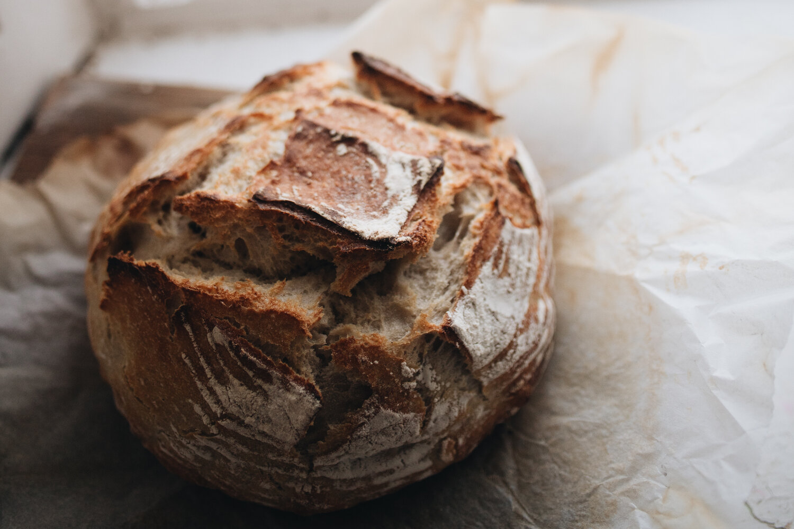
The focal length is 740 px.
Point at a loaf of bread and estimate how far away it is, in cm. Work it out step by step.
Pixel: (324, 288)
Edges: (111, 383), (540, 187)
Span in the image = √((540 - 111)² + (383 - 187)²) = 472 px
Physical span ≈ 21.0 cm
Distance from the camera = focal length · physical span / span in the image = 740 · 21.0 / 472 = 32.9 cm
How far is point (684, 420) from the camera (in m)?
0.324
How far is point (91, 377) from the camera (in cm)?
39.5
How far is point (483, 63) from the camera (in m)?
0.448
